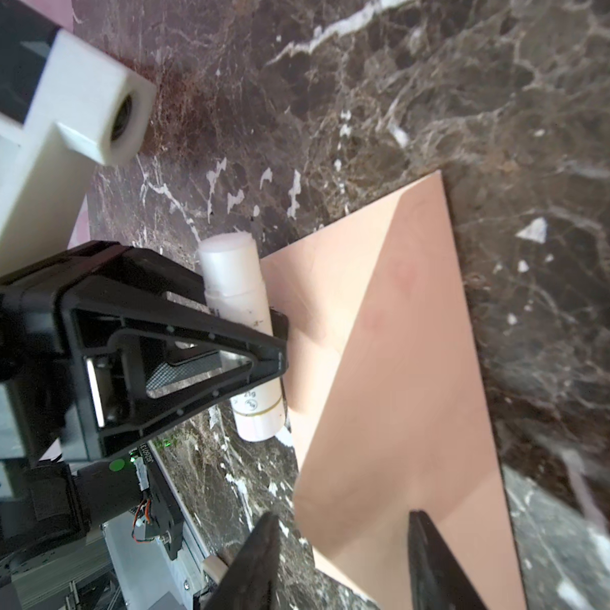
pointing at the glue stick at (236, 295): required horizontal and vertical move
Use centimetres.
left: 4.1, then up: 2.8
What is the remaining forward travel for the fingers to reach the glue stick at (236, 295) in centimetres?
6.6
